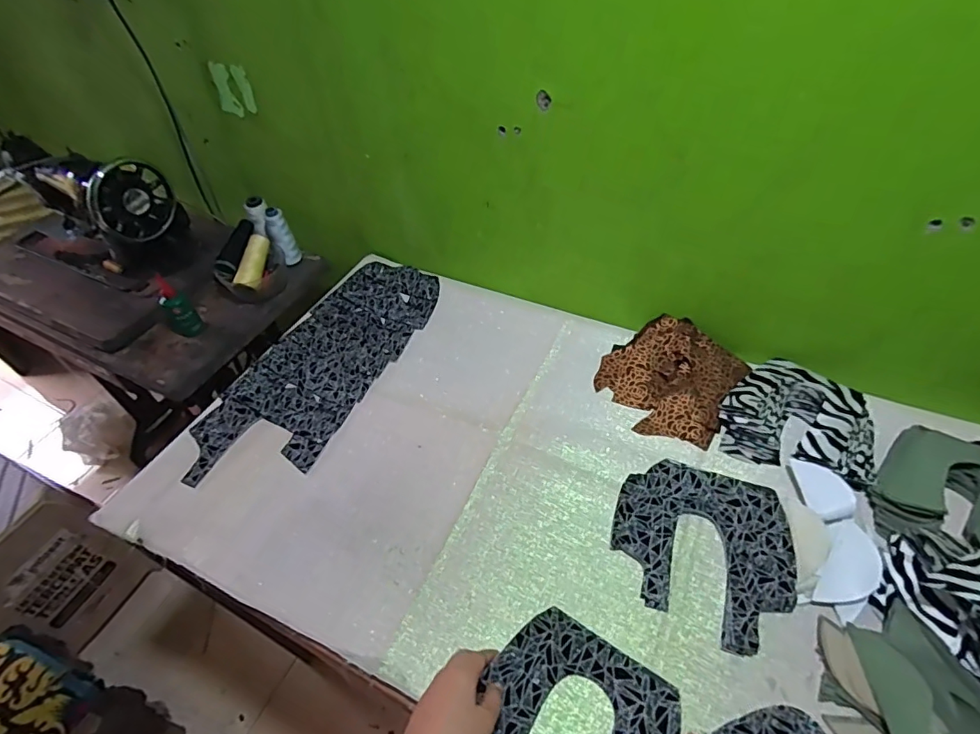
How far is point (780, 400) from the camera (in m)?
0.64
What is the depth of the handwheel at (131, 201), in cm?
87.4
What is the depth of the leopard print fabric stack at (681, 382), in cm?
73.7
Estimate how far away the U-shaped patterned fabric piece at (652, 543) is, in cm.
58.4
